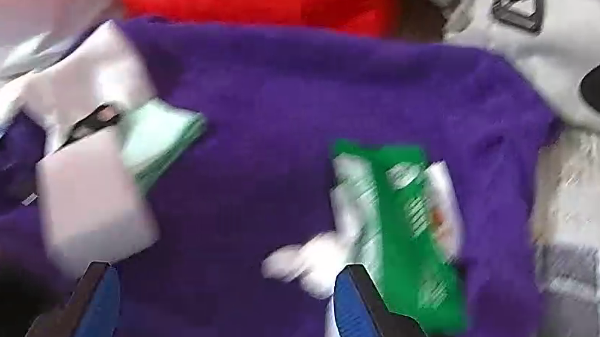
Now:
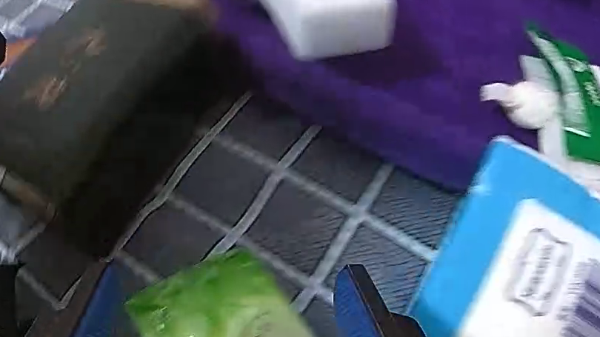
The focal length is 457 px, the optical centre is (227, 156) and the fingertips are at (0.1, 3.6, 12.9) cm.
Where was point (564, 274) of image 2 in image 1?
out of view
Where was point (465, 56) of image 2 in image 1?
[261, 214]
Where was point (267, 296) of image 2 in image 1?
out of view
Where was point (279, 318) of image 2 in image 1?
out of view
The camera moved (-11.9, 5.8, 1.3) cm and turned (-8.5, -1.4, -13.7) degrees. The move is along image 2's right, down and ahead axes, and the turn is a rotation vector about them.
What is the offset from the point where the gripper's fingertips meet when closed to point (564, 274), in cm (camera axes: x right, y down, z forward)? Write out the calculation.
Match in image 1: out of view, so can't triangulate
Depth ≈ 11.6 cm
Right of the camera ≈ 11.0 cm
Down from the camera ≈ 3.9 cm
Offset = (right, down, depth) - fingertips = (11.0, 3.9, 11.6) - (0.1, 3.6, 12.9) = (10.9, 0.3, -1.3) cm
If I closed now, would that point be between the fingertips? no
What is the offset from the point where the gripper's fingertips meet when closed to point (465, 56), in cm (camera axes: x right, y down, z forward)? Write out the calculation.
Match in image 1: (261, 214)
Lens distortion: too large to triangulate
Depth ≈ 24.3 cm
Right of the camera ≈ 14.3 cm
Down from the camera ≈ -6.0 cm
Offset = (right, down, depth) - fingertips = (14.3, -6.0, 24.3) - (0.1, 3.6, 12.9) = (14.2, -9.6, 11.4) cm
If I closed now, would that point be between the fingertips? no
